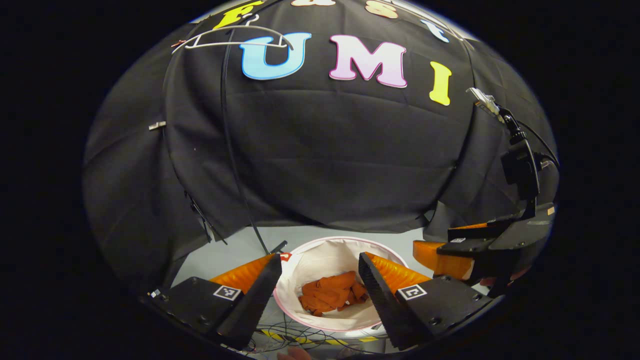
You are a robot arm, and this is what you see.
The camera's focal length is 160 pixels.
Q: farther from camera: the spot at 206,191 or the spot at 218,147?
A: The spot at 206,191
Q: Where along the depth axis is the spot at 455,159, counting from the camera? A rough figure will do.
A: 67 centimeters
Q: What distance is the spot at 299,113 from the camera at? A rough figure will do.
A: 59 centimeters
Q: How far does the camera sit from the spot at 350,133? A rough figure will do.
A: 64 centimeters
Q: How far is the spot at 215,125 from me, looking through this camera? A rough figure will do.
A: 60 centimeters
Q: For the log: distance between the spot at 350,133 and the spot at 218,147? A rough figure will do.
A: 65 centimeters
